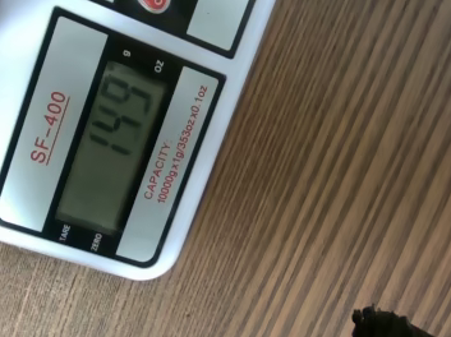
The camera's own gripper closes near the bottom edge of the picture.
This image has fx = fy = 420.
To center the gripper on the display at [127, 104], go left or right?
left

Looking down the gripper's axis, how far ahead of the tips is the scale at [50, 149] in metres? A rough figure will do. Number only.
0.05

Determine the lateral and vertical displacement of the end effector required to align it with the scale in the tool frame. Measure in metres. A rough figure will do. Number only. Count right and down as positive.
-0.04, -0.03

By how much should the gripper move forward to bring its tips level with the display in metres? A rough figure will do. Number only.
0.05

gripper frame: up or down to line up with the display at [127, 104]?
up

